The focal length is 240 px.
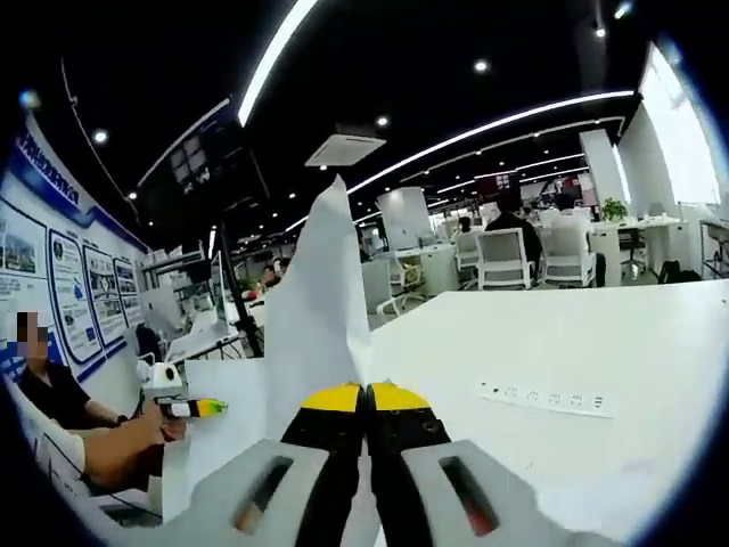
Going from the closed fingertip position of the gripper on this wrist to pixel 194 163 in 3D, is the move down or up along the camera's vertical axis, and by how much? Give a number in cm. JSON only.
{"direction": "up", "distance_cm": 42.7}

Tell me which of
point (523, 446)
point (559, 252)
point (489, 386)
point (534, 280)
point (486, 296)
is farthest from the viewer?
point (534, 280)

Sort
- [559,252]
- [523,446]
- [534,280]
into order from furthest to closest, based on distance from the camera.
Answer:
[534,280]
[559,252]
[523,446]

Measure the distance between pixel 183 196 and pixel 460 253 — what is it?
3497 millimetres

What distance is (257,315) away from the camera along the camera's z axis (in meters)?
1.895

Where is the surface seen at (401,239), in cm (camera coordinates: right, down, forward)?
(90.0, -91.1, 582.7)

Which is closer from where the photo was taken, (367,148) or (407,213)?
(367,148)

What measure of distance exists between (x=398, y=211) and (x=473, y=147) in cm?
254.0

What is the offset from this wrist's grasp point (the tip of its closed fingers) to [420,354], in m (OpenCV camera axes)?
(0.130, 0.143, 0.448)

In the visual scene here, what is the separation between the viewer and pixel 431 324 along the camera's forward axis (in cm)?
75.6

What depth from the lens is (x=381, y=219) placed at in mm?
6213

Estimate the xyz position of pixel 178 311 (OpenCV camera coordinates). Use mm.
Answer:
(-3410, 637, 3376)

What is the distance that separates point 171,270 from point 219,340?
4766 millimetres

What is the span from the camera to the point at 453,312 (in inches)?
31.43

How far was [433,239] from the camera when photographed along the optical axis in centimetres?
470.9

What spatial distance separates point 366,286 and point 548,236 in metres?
1.834

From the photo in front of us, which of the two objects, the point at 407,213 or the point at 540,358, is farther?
the point at 407,213

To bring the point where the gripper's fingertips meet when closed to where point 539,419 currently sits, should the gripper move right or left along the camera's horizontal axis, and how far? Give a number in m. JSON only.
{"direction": "right", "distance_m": 0.245}

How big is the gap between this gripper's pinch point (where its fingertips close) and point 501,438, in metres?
0.271

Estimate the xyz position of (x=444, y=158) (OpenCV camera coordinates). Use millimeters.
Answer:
(1889, -2792, 4975)

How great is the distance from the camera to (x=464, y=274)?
12.367 ft

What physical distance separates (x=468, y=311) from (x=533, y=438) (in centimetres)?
58.6

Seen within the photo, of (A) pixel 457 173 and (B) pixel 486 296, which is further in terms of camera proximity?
(A) pixel 457 173

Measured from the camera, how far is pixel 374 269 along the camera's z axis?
7.268ft

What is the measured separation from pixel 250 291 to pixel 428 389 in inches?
116.17

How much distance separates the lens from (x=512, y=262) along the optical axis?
1814 mm

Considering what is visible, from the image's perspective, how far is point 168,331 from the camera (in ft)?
9.779
